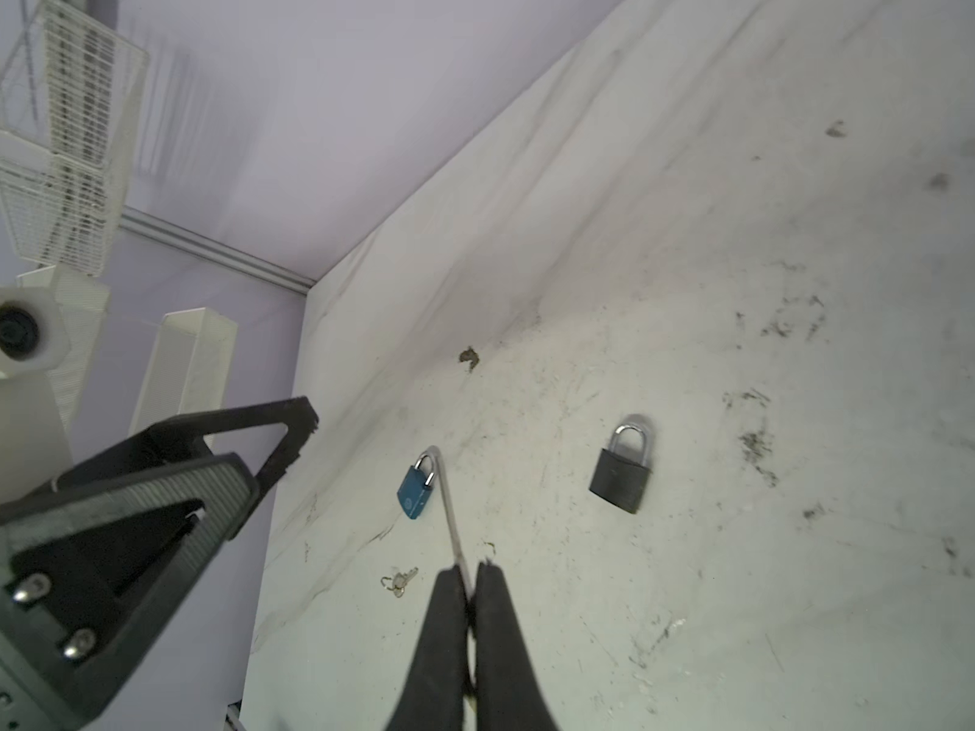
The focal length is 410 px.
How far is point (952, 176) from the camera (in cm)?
18.8
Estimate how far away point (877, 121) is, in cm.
21.3
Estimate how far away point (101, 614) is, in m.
0.129
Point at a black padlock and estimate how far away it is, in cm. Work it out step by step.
Location: (621, 476)
Opposite edges: (612, 503), (638, 421)
Span in the image = √((638 - 612)² + (503 - 421)²) = 86 px
Real span ≈ 5.2 cm
Depth = focal length × real span / span in the image = 410 × 5.2 / 86 = 24.8 cm
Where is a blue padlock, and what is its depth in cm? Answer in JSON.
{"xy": [414, 493], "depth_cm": 41.2}
